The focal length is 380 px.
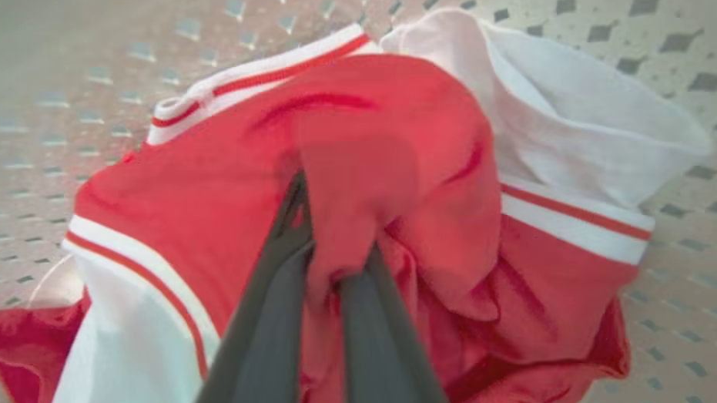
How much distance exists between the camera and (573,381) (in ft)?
0.57

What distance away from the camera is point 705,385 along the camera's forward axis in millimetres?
147

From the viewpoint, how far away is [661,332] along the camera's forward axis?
0.16 meters

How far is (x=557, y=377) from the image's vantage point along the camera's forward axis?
173 millimetres

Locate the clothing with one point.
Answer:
(387, 141)

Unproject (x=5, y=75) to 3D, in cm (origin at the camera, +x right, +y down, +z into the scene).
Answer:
(-13.7, -4.8, 12.3)

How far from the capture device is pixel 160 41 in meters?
0.12

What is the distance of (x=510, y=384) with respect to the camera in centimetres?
17.3

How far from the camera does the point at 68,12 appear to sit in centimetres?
11.7

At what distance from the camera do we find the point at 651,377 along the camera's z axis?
0.16m
